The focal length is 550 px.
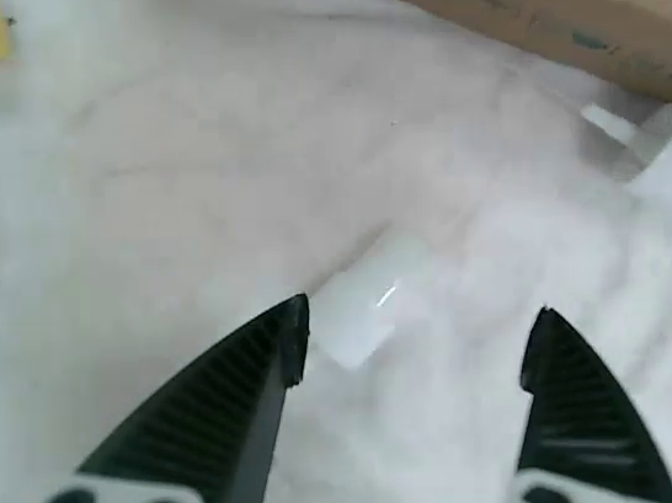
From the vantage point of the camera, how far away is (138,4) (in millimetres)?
194

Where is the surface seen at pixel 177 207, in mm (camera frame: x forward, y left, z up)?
(197, 56, 16)

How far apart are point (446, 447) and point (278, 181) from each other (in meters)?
0.11

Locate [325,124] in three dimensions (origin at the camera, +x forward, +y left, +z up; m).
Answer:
(0.188, 0.004, 0.043)

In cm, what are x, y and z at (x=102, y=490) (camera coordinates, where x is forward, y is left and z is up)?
(7.8, 3.2, -3.3)

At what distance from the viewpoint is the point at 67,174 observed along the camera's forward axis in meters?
0.20

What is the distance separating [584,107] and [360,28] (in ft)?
0.25

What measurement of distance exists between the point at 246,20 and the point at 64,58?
67 millimetres

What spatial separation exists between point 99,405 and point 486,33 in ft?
0.62

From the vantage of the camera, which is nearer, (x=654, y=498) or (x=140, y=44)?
(x=654, y=498)

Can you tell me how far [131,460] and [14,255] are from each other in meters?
0.15

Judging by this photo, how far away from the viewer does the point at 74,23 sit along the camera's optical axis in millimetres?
198

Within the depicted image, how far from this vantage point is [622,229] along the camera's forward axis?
179mm

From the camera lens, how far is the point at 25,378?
208mm

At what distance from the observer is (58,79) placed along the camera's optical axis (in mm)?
200

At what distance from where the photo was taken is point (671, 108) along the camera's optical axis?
6.58 inches

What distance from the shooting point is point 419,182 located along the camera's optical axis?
0.607 ft

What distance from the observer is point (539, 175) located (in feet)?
0.60

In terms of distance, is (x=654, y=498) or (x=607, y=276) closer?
(x=654, y=498)
